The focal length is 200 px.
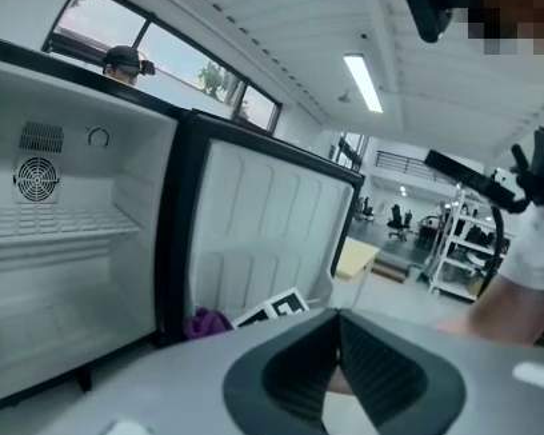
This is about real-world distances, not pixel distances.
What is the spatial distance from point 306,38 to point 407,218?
363.3 cm

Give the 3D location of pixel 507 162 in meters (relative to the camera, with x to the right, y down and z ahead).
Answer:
(3.712, -0.935, 1.759)

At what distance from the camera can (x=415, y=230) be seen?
11.558ft

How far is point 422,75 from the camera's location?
1.517 metres

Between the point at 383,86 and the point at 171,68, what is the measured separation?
2.638m

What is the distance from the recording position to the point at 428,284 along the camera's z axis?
8.924 feet

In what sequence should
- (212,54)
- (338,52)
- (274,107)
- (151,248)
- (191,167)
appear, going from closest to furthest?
(191,167) < (151,248) < (338,52) < (212,54) < (274,107)

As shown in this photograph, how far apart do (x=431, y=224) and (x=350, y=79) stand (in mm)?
3190

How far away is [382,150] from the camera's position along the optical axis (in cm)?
376.4

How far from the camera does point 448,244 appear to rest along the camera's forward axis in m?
2.324

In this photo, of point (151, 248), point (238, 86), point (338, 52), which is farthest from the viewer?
point (238, 86)

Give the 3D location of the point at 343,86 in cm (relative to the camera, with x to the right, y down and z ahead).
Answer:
(95.4, -197.7, 253.0)

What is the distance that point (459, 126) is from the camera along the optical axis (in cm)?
197.7

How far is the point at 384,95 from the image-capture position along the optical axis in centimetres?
218.9

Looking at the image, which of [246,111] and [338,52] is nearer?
[338,52]

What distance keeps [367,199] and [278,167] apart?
4.200 metres

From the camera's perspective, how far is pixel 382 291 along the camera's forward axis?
259.3cm

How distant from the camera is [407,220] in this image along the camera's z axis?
3.502 meters

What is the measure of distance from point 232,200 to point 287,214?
0.107 metres

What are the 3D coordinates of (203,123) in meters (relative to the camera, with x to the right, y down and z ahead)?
(-0.104, -0.133, 0.282)

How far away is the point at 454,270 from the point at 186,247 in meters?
3.949

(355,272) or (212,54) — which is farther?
(212,54)

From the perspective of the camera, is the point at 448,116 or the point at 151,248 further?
the point at 448,116
